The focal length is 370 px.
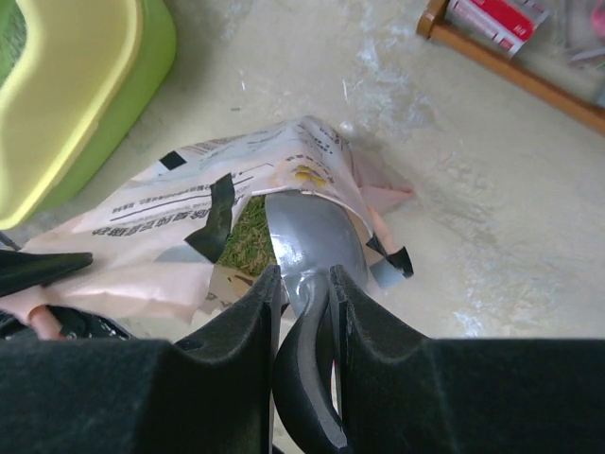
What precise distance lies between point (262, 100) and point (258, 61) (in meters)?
0.041

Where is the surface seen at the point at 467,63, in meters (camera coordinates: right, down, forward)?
(0.144, -0.152, 0.333)

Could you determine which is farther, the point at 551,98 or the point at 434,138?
the point at 434,138

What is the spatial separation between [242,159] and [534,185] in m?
0.264

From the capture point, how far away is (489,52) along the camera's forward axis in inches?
11.98

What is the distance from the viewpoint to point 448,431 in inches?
1.41

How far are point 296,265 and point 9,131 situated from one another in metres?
0.338

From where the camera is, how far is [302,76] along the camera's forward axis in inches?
15.07

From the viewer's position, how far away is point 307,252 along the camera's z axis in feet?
0.548

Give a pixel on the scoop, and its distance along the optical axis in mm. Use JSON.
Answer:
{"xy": [308, 236], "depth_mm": 171}

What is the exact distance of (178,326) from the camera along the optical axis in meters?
0.499

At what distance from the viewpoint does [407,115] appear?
0.358 m

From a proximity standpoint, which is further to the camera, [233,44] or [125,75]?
[233,44]

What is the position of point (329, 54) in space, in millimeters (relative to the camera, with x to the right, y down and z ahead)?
(21, -178, 370)

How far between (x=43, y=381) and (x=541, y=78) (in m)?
0.372

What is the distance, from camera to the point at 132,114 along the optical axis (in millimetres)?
428

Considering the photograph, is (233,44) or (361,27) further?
(233,44)

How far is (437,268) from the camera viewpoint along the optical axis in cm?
37.7
